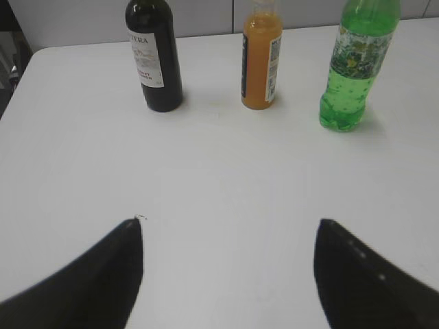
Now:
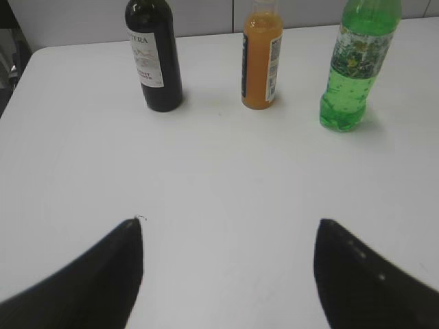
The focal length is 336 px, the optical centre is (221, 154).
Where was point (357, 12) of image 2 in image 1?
[356, 13]
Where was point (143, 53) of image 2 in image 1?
[143, 54]
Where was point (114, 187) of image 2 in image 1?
[114, 187]
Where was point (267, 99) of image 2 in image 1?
[266, 99]
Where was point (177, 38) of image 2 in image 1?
[177, 39]
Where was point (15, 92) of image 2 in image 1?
[15, 92]
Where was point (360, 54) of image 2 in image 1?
[359, 54]
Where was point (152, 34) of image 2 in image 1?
[152, 34]
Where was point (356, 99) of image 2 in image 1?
[355, 99]
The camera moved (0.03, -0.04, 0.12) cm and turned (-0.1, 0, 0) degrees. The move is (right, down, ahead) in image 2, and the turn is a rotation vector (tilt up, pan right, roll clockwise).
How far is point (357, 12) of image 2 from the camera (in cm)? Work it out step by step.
Same point in image 1: (356, 13)
Lens distortion: small
With the camera's turn undone = (356, 13) rotated by (0.1, 0, 0) degrees = (356, 12)
Disparity in x = 356 - 357 = -1 px, too small to triangulate
Depth by eye: about 34.6 cm
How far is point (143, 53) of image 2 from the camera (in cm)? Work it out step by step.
Same point in image 1: (143, 54)
Lens distortion: small
With the camera's turn undone = (143, 54) rotated by (0.1, 0, 0) degrees = (143, 53)
Disparity in x = 143 - 143 = 0 px, too small to triangulate
Depth by eye: about 43.9 cm
